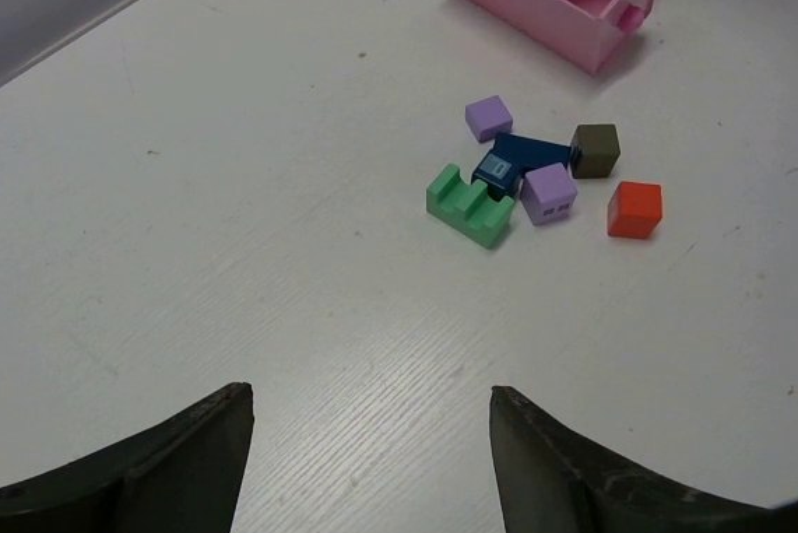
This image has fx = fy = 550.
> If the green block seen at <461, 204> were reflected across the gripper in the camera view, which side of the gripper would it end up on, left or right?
Left.
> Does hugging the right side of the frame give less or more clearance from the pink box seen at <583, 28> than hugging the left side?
Less.
